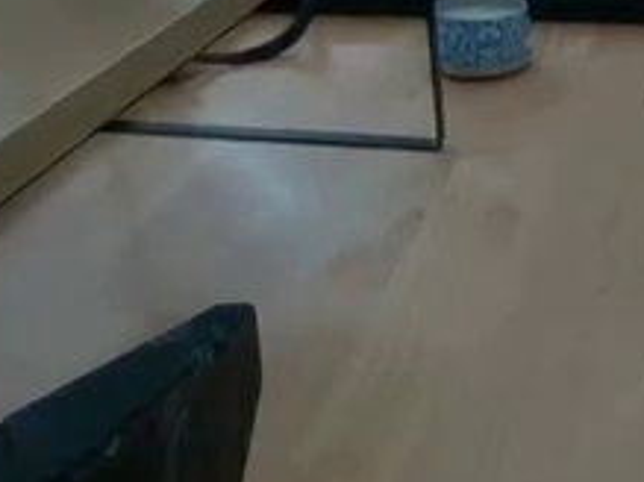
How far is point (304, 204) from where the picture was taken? 47.0 cm
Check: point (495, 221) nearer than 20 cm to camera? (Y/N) N
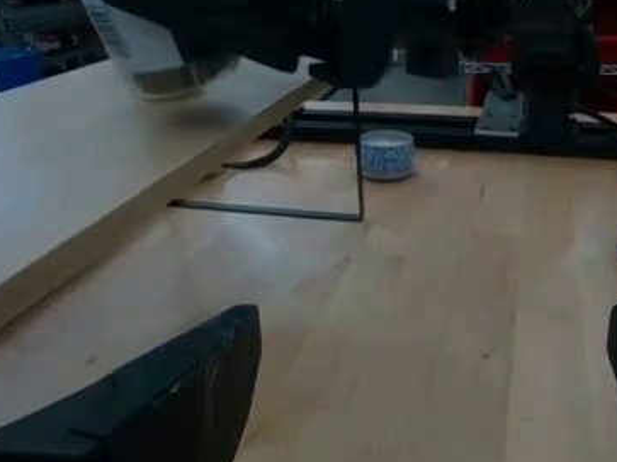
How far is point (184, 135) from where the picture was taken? 27.9 cm
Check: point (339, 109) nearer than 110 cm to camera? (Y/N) Y
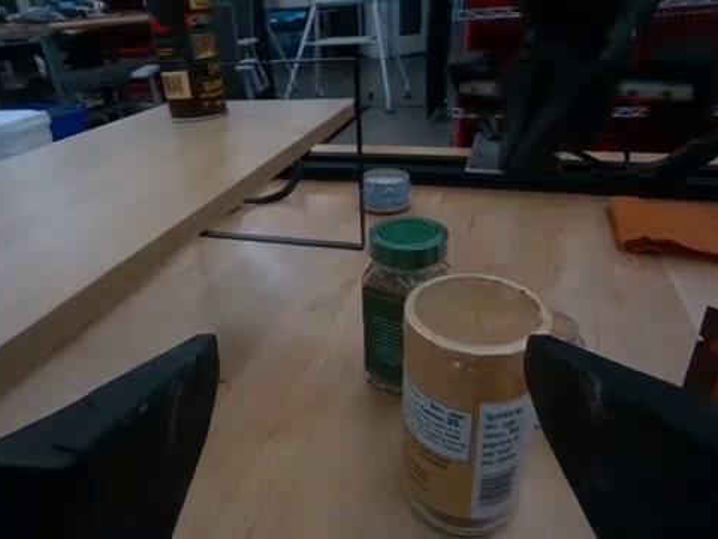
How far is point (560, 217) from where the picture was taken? 55.6 cm
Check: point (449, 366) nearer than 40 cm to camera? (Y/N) Y
